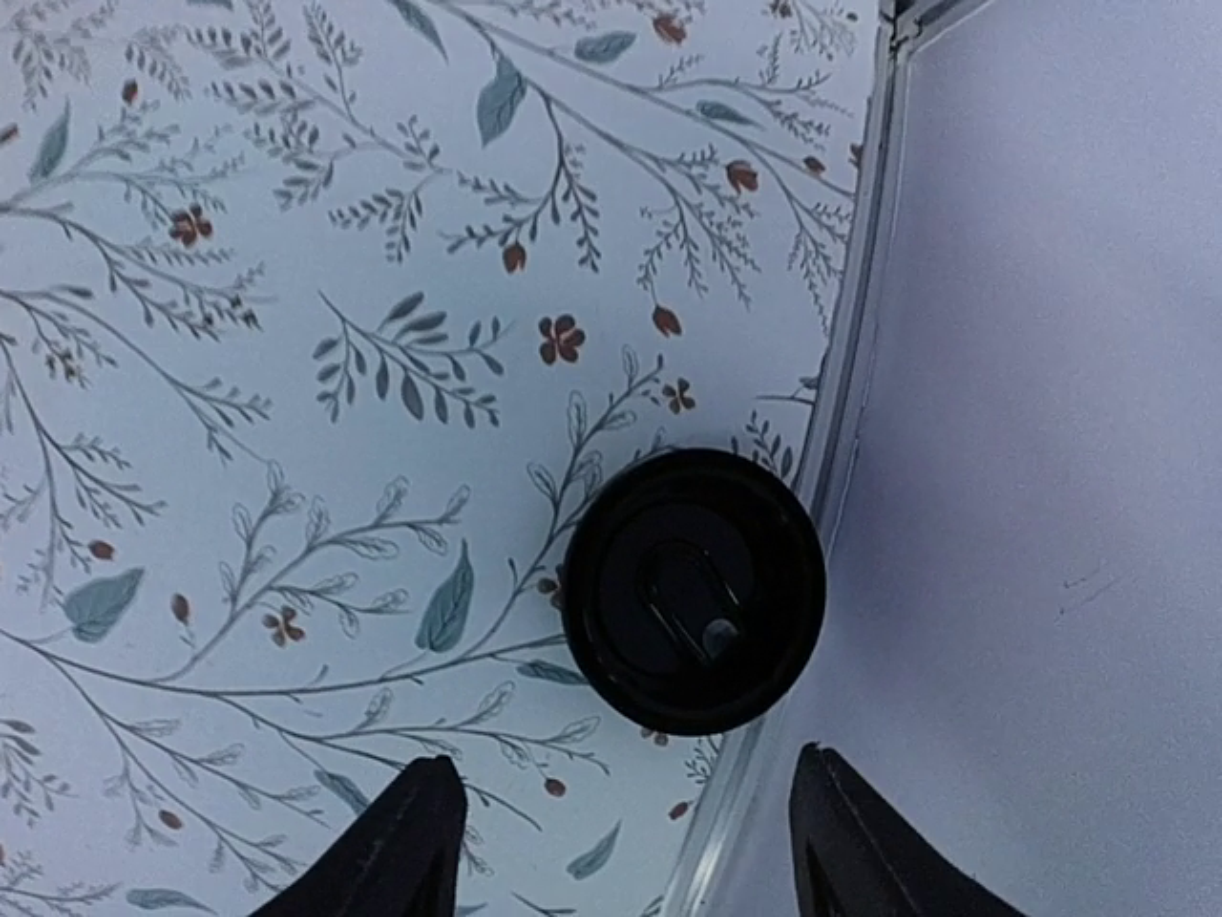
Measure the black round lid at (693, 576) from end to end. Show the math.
True size ≈ 8.9 cm
Endpoints: (693, 449), (693, 734)
Apparent size = 734 − 449 = 285 px
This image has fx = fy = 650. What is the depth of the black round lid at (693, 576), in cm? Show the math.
Depth = focal length × true size ÷ apparent size = 650 × 8.9 ÷ 285 = 20.3 cm
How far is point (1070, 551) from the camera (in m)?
0.17
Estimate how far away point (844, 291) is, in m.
0.25
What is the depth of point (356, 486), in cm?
18.2
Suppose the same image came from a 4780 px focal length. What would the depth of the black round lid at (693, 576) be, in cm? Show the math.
Depth = focal length × true size ÷ apparent size = 4780 × 8.9 ÷ 285 = 149.3 cm
